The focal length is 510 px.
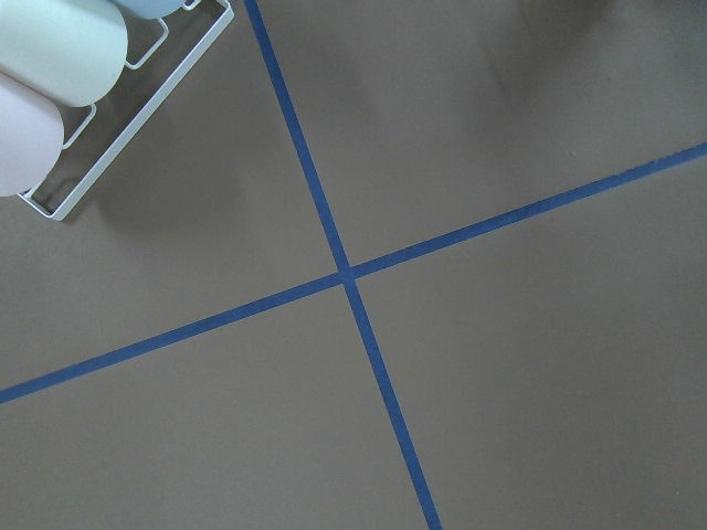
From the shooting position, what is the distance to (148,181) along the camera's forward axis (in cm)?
41.5

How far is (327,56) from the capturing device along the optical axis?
16.66 inches

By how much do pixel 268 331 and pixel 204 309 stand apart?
0.177 ft

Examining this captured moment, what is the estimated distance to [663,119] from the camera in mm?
417

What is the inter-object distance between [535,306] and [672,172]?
0.514 feet

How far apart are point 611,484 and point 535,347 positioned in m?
0.118

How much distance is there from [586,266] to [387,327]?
0.541 ft

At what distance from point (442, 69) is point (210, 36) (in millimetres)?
191

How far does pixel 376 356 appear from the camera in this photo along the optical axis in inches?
15.86

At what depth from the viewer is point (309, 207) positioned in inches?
16.25

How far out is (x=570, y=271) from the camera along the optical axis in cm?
40.7

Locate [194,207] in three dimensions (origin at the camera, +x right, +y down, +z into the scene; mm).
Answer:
(-128, -49, 413)

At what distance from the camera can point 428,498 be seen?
1.292 ft

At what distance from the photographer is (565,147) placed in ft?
1.363

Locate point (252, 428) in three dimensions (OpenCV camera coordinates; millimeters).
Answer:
(-79, 125, 399)

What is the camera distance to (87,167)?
414 millimetres

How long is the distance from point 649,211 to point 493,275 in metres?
0.136

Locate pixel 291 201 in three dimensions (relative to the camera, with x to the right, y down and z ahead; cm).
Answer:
(-5.1, -5.4, 41.3)
